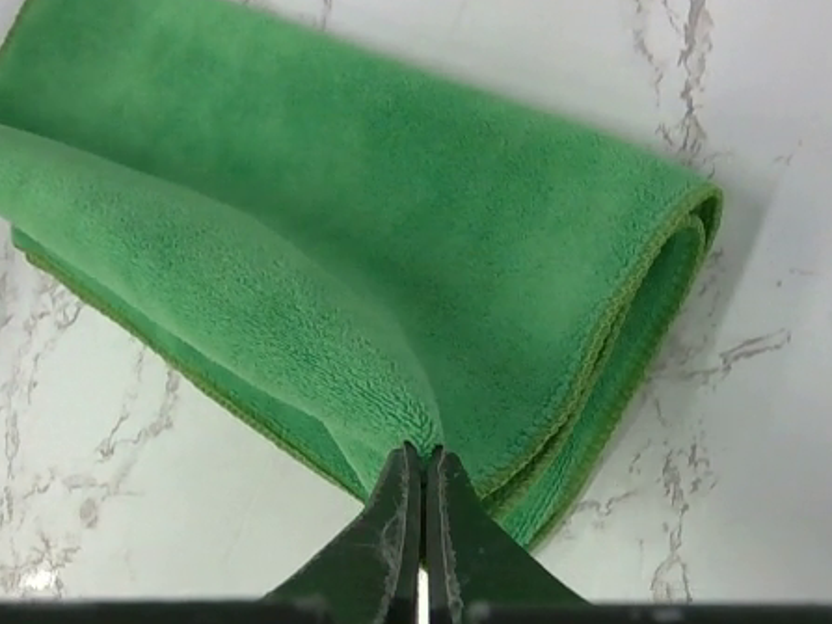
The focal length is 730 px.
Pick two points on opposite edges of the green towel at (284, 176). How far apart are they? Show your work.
Actual span ≈ 13.8 cm
Edge pixels: (208, 391), (333, 40)
Span in the image = √((333 - 208)² + (391 - 40)²) = 373 px
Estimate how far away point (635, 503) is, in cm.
21.4
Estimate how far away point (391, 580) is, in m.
0.085
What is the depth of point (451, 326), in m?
0.213
